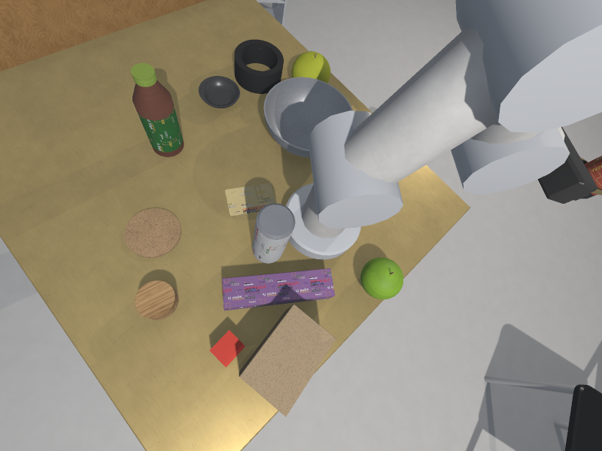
distance camera to the box at <287, 358>: 39.6 centimeters
measured distance the block at <227, 348> to the card at <249, 198>: 25.6 centimeters
distance camera to the card at <249, 198>: 55.8 centimeters
pixel <537, 4>-to-block at <227, 348> depth gap: 24.8 centimeters
distance camera to the cylinder at <156, 300>: 44.0 centimeters
depth at pixel <299, 251>: 53.3 centimeters
3D distance between the cylinder at <156, 300> and the box at <287, 358>: 20.6 centimeters
